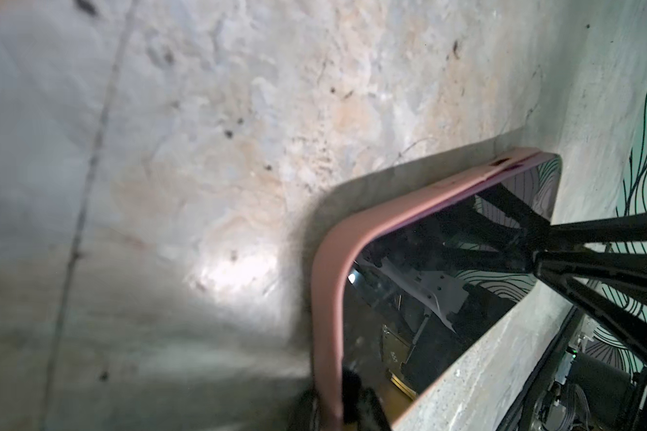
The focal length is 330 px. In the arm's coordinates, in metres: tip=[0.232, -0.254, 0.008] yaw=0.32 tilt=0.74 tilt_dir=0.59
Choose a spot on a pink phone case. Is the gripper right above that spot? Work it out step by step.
Pink phone case: pixel (324, 300)
Going straight down, the gripper lands at: (332, 405)
Error right in the image: about -0.004 m
Error up in the image: about 0.034 m
Image right, in the arm's axes = (cos(yaw), sin(yaw)) = (cos(0.32), sin(0.32)) = (0.949, 0.315)
Image up, in the arm's axes = (-sin(yaw), cos(yaw)) = (-0.315, 0.949)
Move = error right * image right + error up * image up = -0.004 * (0.949, 0.315) + 0.034 * (-0.315, 0.949) = (-0.015, 0.031) m
New position = tip + move = (0.232, -0.254) + (-0.015, 0.031) = (0.217, -0.223) m
Length of the move = sqrt((-0.015)^2 + 0.031^2) = 0.034 m
Lined up (within 0.02 m)? 0.034 >= 0.02, so no
